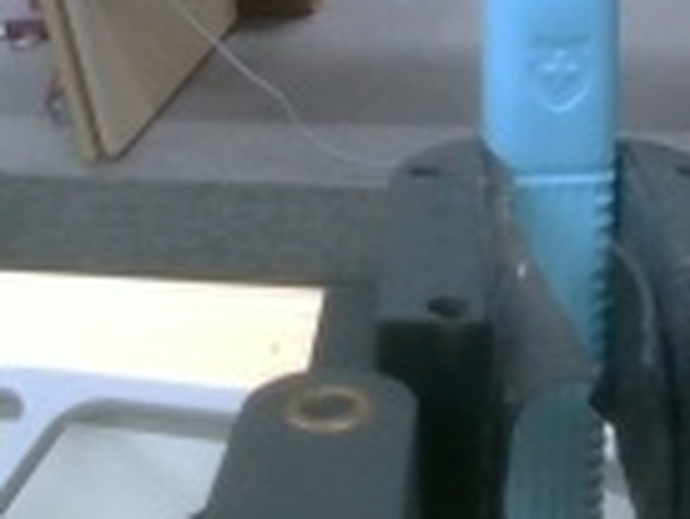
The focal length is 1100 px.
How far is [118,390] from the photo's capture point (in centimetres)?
19.6

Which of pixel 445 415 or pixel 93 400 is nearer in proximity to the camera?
pixel 445 415

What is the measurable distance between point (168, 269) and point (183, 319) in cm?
115.0

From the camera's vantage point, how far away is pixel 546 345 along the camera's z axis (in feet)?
0.290

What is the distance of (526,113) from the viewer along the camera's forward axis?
96 mm

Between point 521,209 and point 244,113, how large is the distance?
1.802 meters

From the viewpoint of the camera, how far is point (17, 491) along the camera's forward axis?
18.3 centimetres

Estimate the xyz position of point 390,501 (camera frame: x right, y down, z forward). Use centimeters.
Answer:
(0.3, 1.4, 6.4)

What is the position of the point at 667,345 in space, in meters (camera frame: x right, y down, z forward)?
(0.025, 0.006, 0.082)

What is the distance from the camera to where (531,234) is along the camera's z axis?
3.86 inches

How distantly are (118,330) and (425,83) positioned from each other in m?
1.552

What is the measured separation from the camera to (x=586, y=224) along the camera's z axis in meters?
0.097

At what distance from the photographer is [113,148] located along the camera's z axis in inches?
69.83

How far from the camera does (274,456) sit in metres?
0.068

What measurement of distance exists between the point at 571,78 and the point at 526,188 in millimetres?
11

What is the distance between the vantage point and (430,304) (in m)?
0.079

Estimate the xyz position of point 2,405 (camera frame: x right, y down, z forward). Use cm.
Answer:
(-6.0, 2.5, 20.1)

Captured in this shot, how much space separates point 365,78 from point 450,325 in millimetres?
1884

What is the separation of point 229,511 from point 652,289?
4.0 cm
